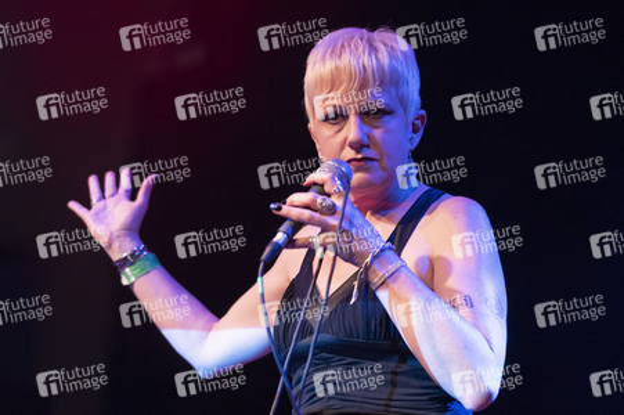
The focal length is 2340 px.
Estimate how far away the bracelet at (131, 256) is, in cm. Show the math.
Edge pixels: (115, 267), (146, 247)
True span ≈ 5.3 cm
Span in the image = sqrt((146 - 115)^2 + (267 - 247)^2) = 37 px
Distance = focal length * true span / span in the image = 2340 * 5.3 / 37 = 335.2 cm
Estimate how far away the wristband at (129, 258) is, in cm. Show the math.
Edge pixels: (116, 267), (146, 247)
True span ≈ 5.3 cm
Span in the image = sqrt((146 - 116)^2 + (267 - 247)^2) = 36 px
Distance = focal length * true span / span in the image = 2340 * 5.3 / 36 = 344.5 cm
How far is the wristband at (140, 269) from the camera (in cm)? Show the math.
Edge pixels: (120, 281), (156, 257)
True span ≈ 6.3 cm
Span in the image = sqrt((156 - 120)^2 + (281 - 257)^2) = 43 px
Distance = focal length * true span / span in the image = 2340 * 6.3 / 43 = 342.8 cm
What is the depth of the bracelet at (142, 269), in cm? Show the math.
Edge pixels: (120, 281), (156, 257)
True span ≈ 6.2 cm
Span in the image = sqrt((156 - 120)^2 + (281 - 257)^2) = 43 px
Distance = focal length * true span / span in the image = 2340 * 6.2 / 43 = 337.4 cm
